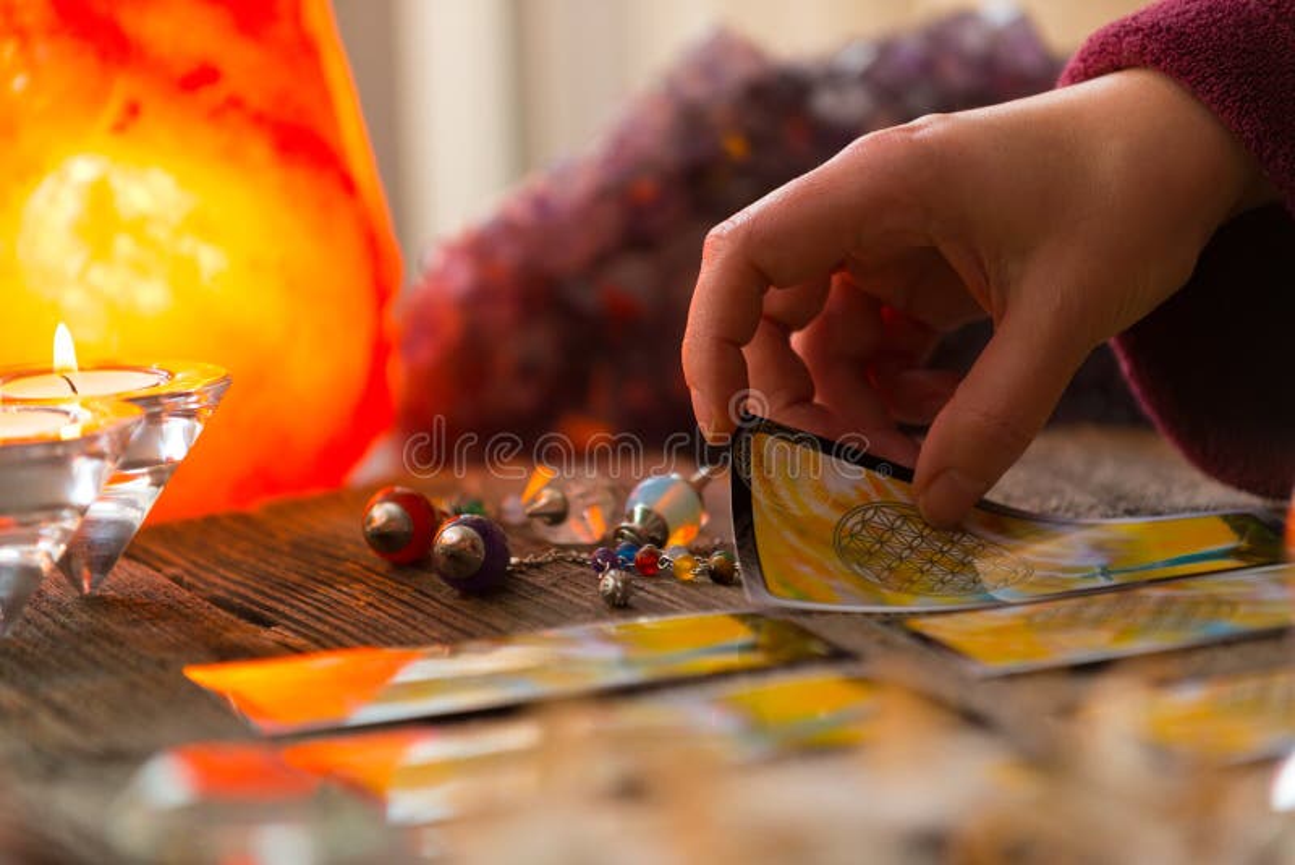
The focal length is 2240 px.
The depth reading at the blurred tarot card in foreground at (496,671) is 37.3 centimeters.
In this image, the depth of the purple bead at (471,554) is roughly 42.3 centimeters.
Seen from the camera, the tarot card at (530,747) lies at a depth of 34.1 centimeters.
